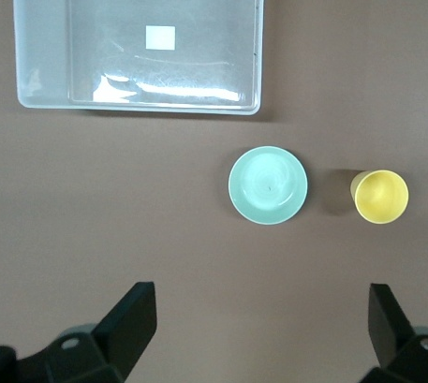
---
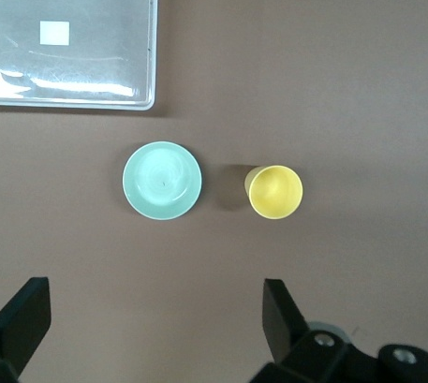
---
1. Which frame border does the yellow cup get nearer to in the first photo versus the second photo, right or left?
Right.
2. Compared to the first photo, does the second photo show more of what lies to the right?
Yes.
